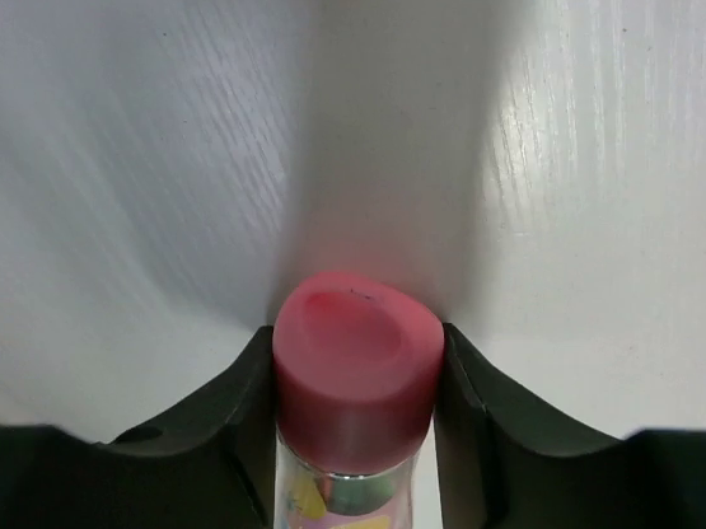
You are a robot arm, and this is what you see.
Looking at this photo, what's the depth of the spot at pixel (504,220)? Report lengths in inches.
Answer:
I'd estimate 4.8 in.
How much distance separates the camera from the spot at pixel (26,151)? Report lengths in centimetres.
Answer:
I'd say 11.9 cm.
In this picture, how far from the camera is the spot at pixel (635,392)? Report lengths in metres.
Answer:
Depth: 0.160 m.
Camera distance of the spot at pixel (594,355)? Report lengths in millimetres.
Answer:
It's roughly 150 mm from the lens.
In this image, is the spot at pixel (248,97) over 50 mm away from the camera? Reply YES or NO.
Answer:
YES
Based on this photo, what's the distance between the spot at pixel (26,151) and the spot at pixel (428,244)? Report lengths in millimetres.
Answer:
approx 99 mm
